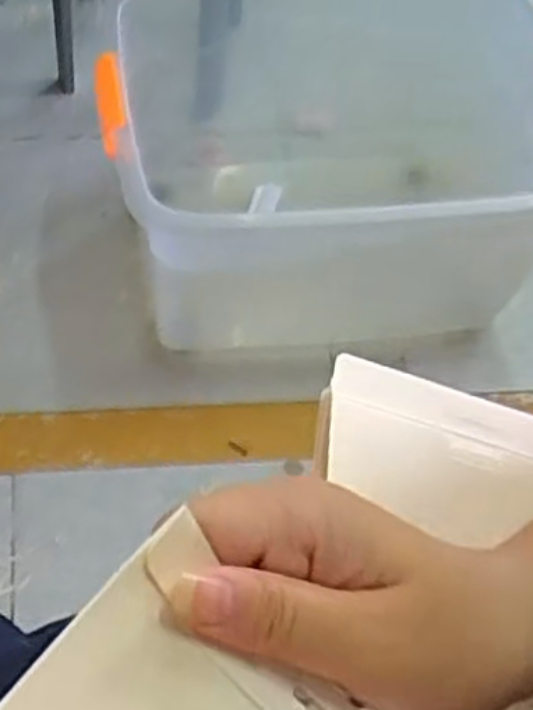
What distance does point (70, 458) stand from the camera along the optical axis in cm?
105.1

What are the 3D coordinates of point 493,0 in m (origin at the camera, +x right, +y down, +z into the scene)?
(0.268, -0.426, 1.154)

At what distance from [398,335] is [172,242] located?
1.368 ft

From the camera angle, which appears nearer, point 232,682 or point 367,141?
point 232,682

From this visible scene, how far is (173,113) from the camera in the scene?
129.0 centimetres

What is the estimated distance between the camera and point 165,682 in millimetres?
221

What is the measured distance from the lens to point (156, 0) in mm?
1093

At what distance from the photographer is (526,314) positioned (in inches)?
49.19

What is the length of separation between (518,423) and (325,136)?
0.972 meters

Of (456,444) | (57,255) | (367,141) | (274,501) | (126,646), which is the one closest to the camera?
(126,646)

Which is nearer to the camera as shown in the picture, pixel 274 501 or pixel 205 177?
pixel 274 501

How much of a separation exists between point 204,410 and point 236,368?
72mm

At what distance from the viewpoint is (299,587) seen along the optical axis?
0.240 m

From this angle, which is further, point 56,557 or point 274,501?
point 56,557

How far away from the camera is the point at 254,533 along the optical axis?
0.242 meters

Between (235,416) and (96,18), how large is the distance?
70.9 cm

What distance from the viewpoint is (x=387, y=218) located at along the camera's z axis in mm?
900

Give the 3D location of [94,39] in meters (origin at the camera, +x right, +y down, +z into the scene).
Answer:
(-0.273, -0.503, 1.442)

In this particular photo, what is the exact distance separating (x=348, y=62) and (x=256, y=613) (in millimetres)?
1108

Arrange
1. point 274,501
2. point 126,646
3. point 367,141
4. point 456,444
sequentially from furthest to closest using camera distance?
point 367,141
point 456,444
point 274,501
point 126,646

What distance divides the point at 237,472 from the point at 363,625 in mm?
835

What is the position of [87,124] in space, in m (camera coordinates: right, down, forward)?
(-0.253, -0.326, 1.286)

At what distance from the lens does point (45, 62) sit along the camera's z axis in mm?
1352
